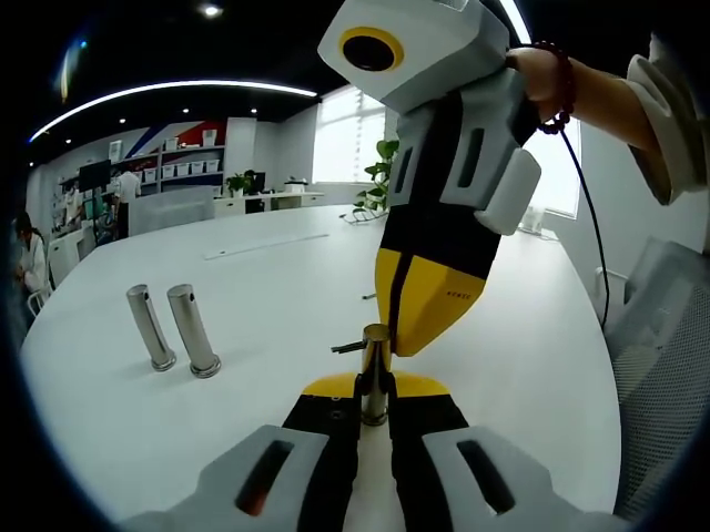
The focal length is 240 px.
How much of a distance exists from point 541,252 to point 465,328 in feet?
1.989

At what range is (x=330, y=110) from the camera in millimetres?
3491

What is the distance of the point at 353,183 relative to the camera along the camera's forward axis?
11.025ft

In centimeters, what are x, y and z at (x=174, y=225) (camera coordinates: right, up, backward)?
(-82.2, 18.8, -72.0)

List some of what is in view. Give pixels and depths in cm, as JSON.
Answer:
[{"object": "short metal pin", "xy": [376, 358], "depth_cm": 9.3}]

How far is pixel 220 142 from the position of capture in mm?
3833

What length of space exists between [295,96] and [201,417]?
532.8cm

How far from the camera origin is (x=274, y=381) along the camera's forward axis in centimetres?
13.6

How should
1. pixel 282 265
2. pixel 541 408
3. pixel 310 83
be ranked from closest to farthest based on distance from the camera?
pixel 541 408, pixel 282 265, pixel 310 83

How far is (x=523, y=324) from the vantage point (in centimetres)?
21.5

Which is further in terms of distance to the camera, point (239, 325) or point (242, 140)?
point (242, 140)

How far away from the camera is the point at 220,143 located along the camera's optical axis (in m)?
3.844

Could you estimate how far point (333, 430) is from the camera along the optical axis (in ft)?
0.209

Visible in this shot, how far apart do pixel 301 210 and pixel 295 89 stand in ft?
11.979

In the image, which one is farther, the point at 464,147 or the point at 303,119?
the point at 303,119

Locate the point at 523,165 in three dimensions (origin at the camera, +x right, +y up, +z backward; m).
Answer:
(0.053, 0.036, -0.063)

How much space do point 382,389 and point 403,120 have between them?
5.73 inches

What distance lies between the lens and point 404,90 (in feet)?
0.297
